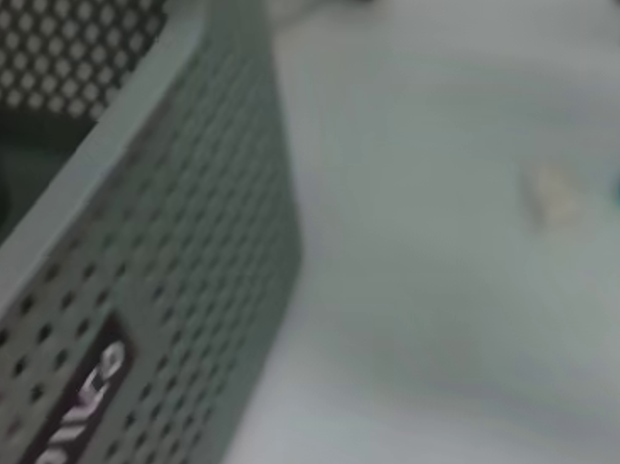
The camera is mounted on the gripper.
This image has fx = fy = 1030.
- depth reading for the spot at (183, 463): 0.316 m
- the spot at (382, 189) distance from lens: 0.442 m
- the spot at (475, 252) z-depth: 0.410 m
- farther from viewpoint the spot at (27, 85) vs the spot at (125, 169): The spot at (27, 85)
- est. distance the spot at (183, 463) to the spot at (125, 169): 0.106 m
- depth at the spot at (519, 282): 0.397 m
